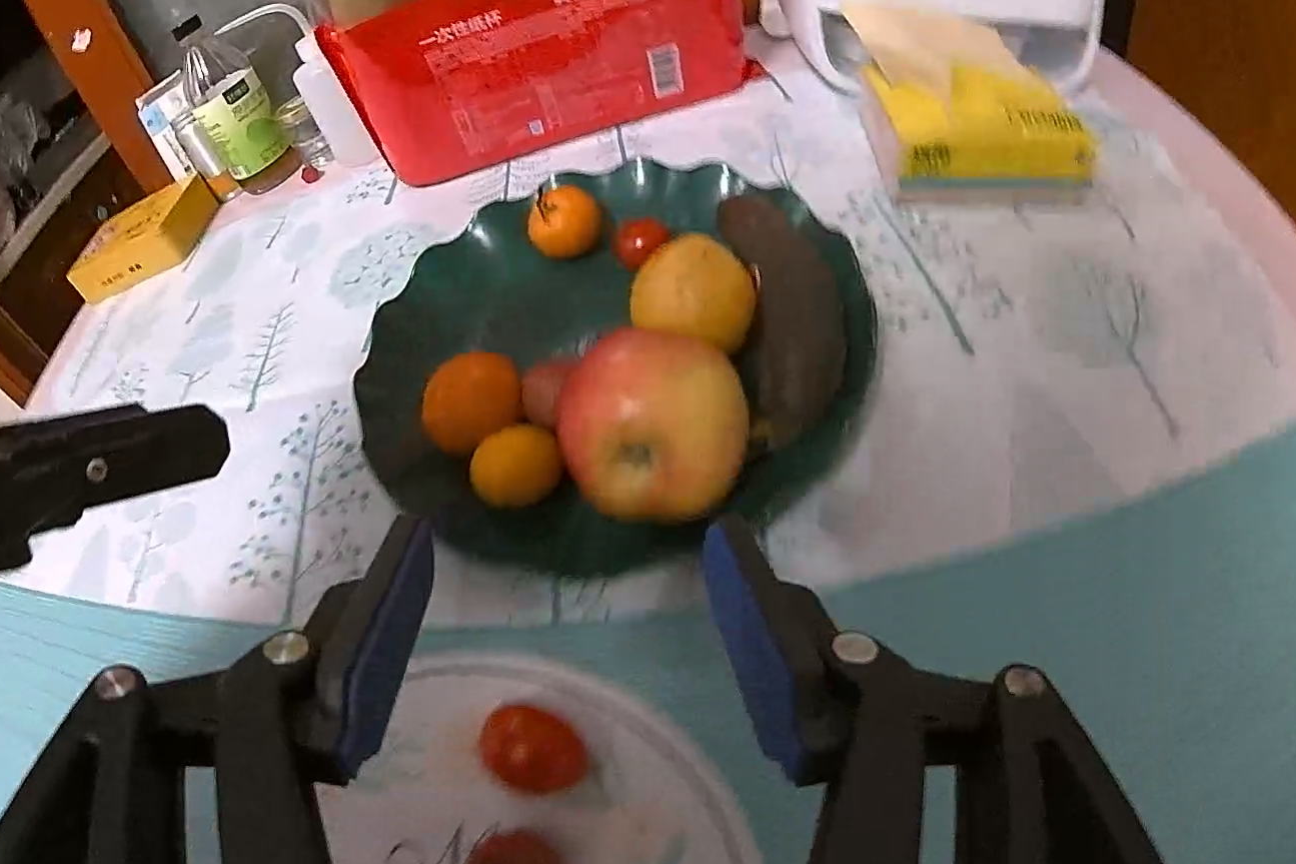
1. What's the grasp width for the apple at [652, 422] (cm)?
Roughly 6.5 centimetres.
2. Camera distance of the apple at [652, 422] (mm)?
Estimated at 194 millimetres.
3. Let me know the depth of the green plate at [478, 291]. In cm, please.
Roughly 33.5 centimetres from the viewpoint.
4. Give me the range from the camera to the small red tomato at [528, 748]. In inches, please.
Estimated at 6.5 inches.
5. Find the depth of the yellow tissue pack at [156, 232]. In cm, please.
Maybe 48.8 centimetres.
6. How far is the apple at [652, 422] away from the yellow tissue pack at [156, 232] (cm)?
Estimated: 54.0 centimetres.
